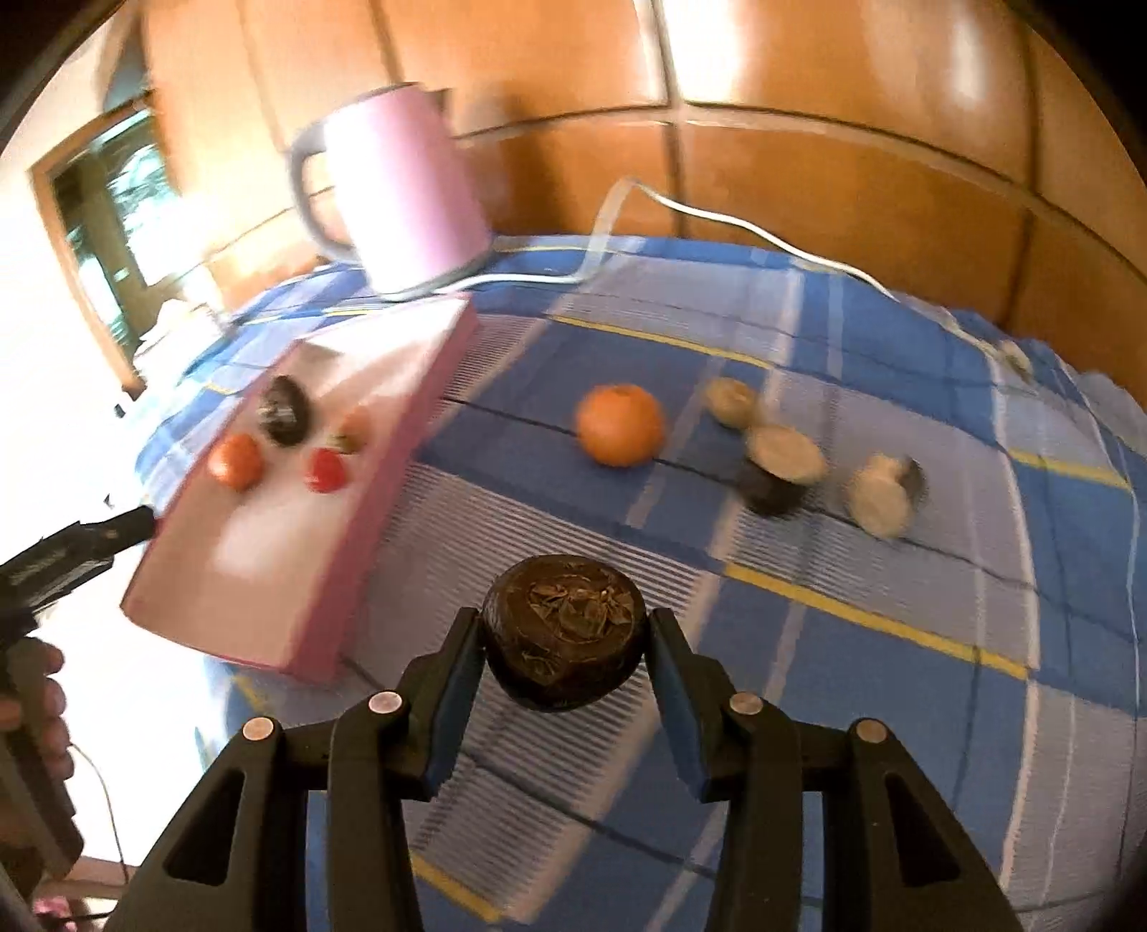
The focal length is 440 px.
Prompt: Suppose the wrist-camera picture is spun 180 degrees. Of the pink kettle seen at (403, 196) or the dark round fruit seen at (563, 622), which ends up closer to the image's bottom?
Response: the pink kettle

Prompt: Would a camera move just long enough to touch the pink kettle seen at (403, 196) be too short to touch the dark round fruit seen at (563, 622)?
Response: no

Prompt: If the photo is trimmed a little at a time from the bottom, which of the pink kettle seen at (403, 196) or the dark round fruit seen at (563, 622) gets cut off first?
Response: the dark round fruit

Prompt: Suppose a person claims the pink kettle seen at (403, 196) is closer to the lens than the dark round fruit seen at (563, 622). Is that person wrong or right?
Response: wrong

